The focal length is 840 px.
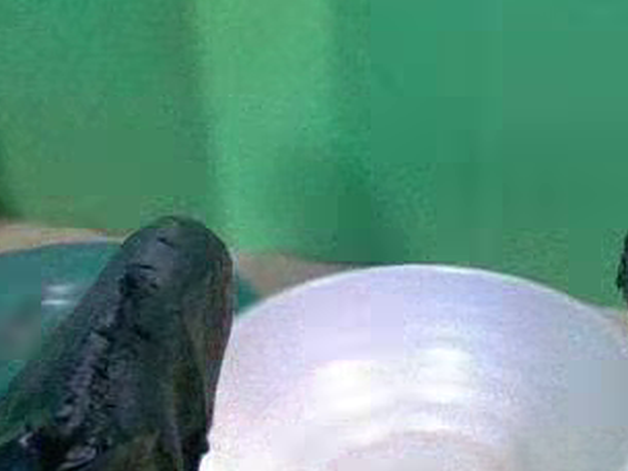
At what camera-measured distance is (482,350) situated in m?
0.33

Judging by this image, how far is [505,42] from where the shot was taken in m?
0.38

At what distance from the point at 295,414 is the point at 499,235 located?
0.517 feet

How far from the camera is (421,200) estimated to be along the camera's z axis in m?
0.43

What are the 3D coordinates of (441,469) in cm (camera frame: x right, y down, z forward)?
(4.9, 8.8, 31.7)

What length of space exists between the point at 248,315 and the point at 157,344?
0.24m

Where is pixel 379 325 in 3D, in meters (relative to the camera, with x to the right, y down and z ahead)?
(0.027, 0.036, 0.338)

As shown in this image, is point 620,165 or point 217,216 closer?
point 620,165

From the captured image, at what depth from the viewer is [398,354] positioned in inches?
13.24

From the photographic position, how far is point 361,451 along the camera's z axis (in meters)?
0.32

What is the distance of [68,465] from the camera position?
0.208 ft

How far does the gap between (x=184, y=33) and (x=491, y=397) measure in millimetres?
264

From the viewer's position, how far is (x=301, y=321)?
0.33 meters

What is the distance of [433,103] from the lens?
0.41 meters

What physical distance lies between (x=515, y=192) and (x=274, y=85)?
0.14 m

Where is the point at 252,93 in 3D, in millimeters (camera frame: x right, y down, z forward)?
(-33, -78, 458)

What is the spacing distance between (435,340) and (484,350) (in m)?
0.02

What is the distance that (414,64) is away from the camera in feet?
1.33

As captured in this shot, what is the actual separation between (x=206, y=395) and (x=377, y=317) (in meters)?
0.25
